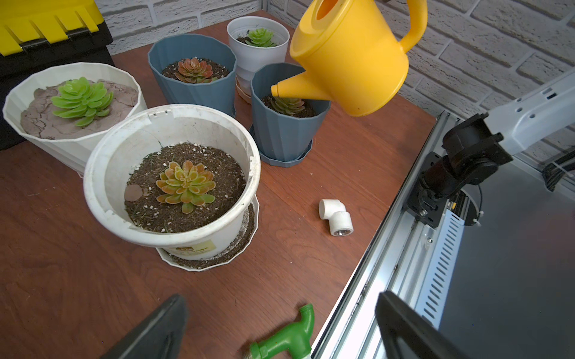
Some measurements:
Fingers closer to the small white pot located at (x=70, y=151) or the spout located at (x=300, y=86)? Answer in a sentence. I'd say the spout.
Does reaching the succulent located at (x=84, y=100) mean moving the hand left or right? Tell me briefly. Left.
How deep is the green fitting located at (x=290, y=339) relative to the fingertips, in the gripper's pointing direction in cm? Answer in a sentence. It's 8.1 centimeters.
The succulent located at (x=84, y=100): still ahead of the fingertips after they advance 30 centimeters in the direction they face? Reply YES or NO. NO
What's the horizontal offset of the green fitting located at (x=290, y=339) from the tool tip in this view in cm? Tell me briefly. Close to 1.0 centimeters to the right.
Does the hand have to go higher or lower in its camera image to point at the green fitting located at (x=290, y=339)? Answer in a sentence. Go down to aim at the green fitting located at (x=290, y=339).
State the up/down offset of the succulent located at (x=84, y=100) from the gripper's pointing line in the tool frame. Answer in cm. Tell me briefly. Estimate: 6.3 centimeters up.
